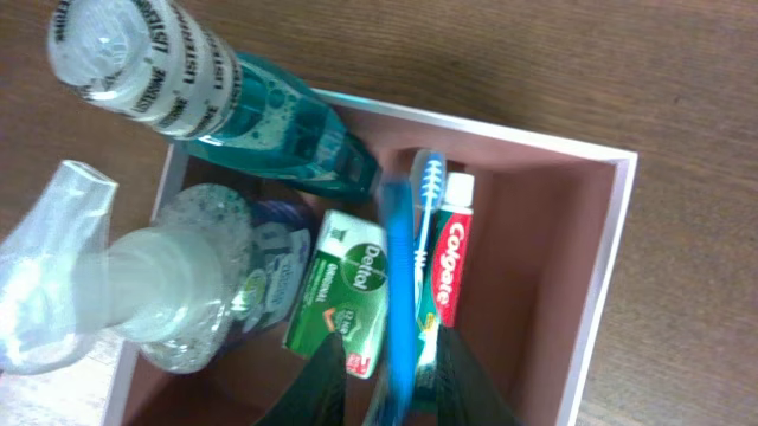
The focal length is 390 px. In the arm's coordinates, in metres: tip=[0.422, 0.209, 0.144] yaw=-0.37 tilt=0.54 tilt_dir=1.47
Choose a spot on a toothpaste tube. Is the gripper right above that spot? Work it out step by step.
Toothpaste tube: pixel (443, 273)
Where the gripper would land: (410, 293)
Error right in the picture: about 0.017 m
Error up in the picture: about 0.011 m
Picture right, in the arm's axes = (cos(yaw), sin(yaw)) = (cos(-0.37), sin(-0.37)) = (0.932, -0.362)
Picture up, in the arm's axes = (-sin(yaw), cos(yaw)) = (0.362, 0.932)
Move = error right * picture right + error up * picture up = 0.017 * (0.932, -0.362) + 0.011 * (0.362, 0.932) = (0.020, 0.004) m
Goal = tip + move = (0.422, 0.209) + (0.020, 0.004) = (0.442, 0.213) m
Distance to move = sqrt(0.020^2 + 0.004^2) = 0.02040 m
Lined up (within 0.02 m)? 0.02040 >= 0.02, so no
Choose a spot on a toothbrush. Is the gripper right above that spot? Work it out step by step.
Toothbrush: pixel (428, 172)
Where the gripper would land: (410, 293)
Error right in the picture: about 0.009 m
Error up in the picture: about 0.069 m
Picture right, in the arm's axes = (cos(yaw), sin(yaw)) = (cos(-0.37), sin(-0.37)) = (0.932, -0.362)
Picture up, in the arm's axes = (-sin(yaw), cos(yaw)) = (0.362, 0.932)
Move = error right * picture right + error up * picture up = 0.009 * (0.932, -0.362) + 0.069 * (0.362, 0.932) = (0.033, 0.061) m
Goal = tip + move = (0.422, 0.209) + (0.033, 0.061) = (0.455, 0.270) m
Distance to move = sqrt(0.033^2 + 0.061^2) = 0.069 m
Lined up (within 0.02 m)? 0.069 >= 0.02, so no
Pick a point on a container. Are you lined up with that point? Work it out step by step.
Container: pixel (538, 206)
Where the gripper would land: (410, 293)
Error right in the picture: about 0.075 m
Error up in the picture: about 0.050 m
Picture right, in the arm's axes = (cos(yaw), sin(yaw)) = (cos(-0.37), sin(-0.37)) = (0.932, -0.362)
Picture up, in the arm's axes = (-sin(yaw), cos(yaw)) = (0.362, 0.932)
Move = error right * picture right + error up * picture up = 0.075 * (0.932, -0.362) + 0.050 * (0.362, 0.932) = (0.088, 0.019) m
Goal = tip + move = (0.422, 0.209) + (0.088, 0.019) = (0.510, 0.228) m
Distance to move = sqrt(0.088^2 + 0.019^2) = 0.090 m
Lined up (within 0.02 m)? 0.090 >= 0.02, so no
